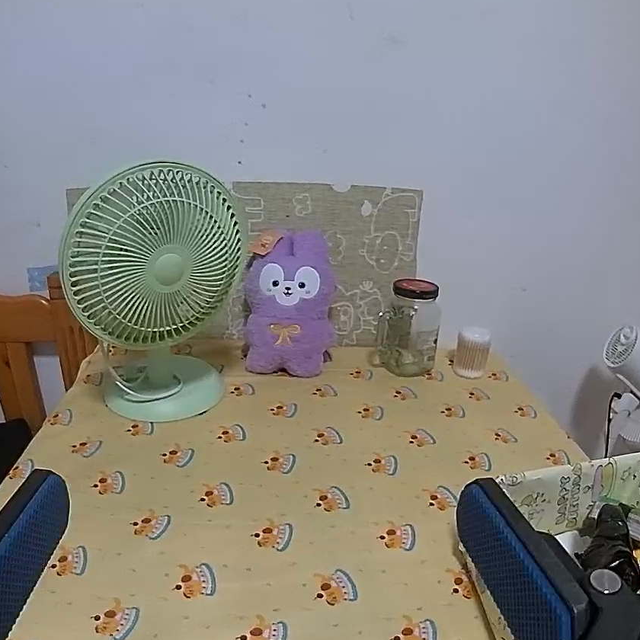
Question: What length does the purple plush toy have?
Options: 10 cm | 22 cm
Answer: 22 cm

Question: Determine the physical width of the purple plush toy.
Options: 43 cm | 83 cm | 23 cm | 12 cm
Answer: 12 cm

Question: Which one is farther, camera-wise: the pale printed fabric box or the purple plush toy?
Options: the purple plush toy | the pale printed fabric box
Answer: the purple plush toy

